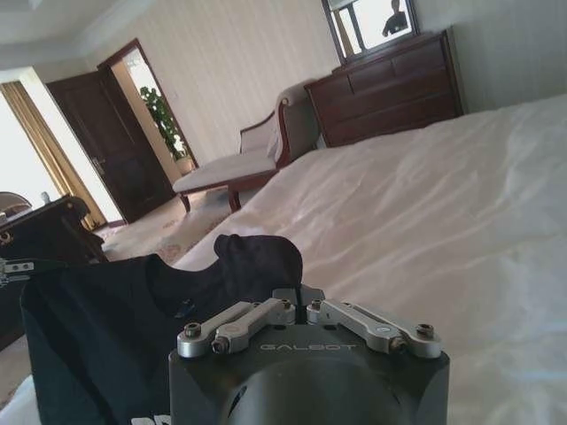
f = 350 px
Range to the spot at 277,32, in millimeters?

Somewhere near 3351 mm.

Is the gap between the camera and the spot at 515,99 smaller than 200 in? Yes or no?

yes

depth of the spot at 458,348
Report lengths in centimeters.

The spot at 458,348 sits about 43.5 cm away.

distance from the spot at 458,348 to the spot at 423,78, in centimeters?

About 257.5 cm, straight-line.

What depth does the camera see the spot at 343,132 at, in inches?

It's roughly 120.1 in from the lens.

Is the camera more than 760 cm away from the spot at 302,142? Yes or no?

no

